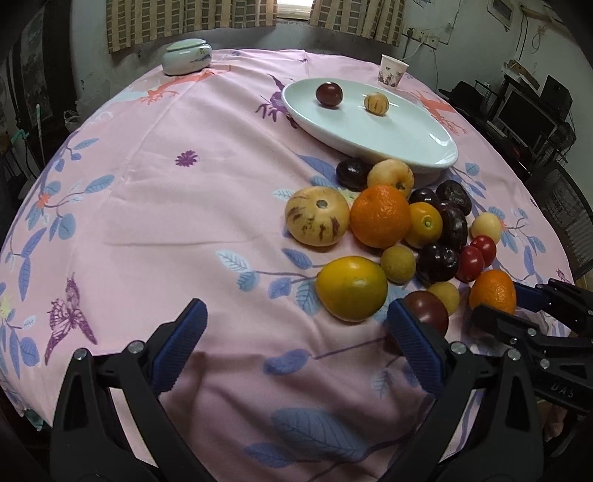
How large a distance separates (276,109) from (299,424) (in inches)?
12.59

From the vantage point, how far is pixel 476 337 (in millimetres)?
121

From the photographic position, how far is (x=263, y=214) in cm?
17.5

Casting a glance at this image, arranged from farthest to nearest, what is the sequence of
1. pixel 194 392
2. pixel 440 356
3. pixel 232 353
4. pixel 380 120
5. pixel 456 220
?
pixel 380 120 > pixel 456 220 > pixel 232 353 > pixel 194 392 > pixel 440 356

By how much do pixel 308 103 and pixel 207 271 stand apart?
271 mm

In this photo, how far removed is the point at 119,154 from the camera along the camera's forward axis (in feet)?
0.68

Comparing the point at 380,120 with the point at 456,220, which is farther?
the point at 380,120

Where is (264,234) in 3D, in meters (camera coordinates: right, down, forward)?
(-0.023, -0.001, 0.165)

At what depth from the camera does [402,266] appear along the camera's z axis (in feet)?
0.47

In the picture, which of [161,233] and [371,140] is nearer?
[161,233]

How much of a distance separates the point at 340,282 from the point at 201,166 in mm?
171

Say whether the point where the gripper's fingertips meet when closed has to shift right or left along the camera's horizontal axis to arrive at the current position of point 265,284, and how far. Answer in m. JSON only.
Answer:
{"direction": "left", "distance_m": 0.020}

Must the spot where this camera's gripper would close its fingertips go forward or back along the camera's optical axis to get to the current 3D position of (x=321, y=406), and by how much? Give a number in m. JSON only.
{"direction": "back", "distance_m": 0.040}

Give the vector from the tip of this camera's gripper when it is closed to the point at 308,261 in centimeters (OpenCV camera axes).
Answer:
(0.9, -1.7, 2.5)

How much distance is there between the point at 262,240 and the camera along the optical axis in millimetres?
161

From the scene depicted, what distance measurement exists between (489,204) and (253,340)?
0.34 meters

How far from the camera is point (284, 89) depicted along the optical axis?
259 millimetres

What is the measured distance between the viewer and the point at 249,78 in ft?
1.24

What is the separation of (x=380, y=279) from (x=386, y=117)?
307 millimetres

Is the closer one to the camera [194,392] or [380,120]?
[194,392]

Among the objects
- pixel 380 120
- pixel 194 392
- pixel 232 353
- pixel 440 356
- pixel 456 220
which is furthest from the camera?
pixel 380 120

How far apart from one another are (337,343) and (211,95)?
389 mm

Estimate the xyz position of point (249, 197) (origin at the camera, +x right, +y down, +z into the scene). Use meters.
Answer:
(-0.039, -0.032, 0.186)

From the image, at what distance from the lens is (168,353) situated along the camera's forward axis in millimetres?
67

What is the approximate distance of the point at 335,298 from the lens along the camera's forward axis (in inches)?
4.70

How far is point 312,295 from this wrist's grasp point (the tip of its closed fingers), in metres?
0.02

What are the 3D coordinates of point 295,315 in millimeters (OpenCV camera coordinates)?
(0, 48, 132)
